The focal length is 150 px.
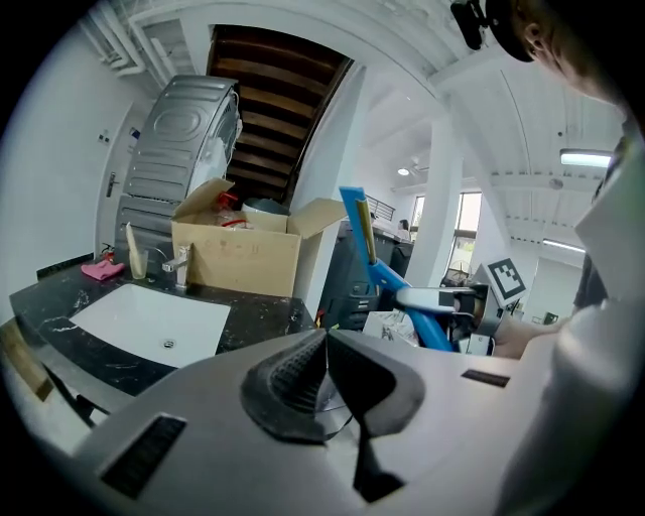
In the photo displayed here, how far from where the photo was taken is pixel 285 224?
1077 millimetres

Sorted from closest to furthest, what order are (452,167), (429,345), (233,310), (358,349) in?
(358,349)
(429,345)
(233,310)
(452,167)

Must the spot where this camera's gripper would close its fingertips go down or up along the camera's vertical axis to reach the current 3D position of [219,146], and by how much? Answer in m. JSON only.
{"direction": "up", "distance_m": 0.750}

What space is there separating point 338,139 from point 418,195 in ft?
17.068

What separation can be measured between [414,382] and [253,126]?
218.2 centimetres

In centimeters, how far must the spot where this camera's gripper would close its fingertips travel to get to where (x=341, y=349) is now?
2.5

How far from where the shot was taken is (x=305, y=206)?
1.031 meters

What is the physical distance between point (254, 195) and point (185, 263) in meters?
2.200

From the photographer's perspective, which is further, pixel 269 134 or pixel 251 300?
pixel 269 134

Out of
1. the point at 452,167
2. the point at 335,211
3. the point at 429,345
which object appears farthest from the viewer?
the point at 452,167

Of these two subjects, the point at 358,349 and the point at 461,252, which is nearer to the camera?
the point at 358,349

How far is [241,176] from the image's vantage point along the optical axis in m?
1.957

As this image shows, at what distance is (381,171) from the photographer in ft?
15.065

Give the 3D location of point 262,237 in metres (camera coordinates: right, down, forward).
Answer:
(-0.218, -0.067, 0.534)

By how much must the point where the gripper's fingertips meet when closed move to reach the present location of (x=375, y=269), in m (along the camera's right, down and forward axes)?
(0.069, -0.033, 0.100)

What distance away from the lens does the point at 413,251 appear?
1.196m

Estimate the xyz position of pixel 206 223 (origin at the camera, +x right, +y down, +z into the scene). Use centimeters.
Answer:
(-67.8, -18.9, 75.5)

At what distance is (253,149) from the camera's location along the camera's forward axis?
167.0 centimetres

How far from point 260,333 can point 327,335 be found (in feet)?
1.213

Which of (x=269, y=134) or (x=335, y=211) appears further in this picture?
(x=269, y=134)

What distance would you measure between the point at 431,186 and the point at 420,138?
3.429 metres

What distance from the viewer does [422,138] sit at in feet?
9.519

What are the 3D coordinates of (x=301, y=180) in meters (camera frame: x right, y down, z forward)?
(-0.294, -1.095, 2.087)

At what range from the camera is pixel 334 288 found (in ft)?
3.733

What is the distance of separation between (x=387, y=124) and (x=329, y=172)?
3636 mm

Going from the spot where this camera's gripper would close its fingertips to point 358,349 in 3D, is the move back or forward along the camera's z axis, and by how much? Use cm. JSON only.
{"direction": "back", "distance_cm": 3.6}

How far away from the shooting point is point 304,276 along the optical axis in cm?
102.7
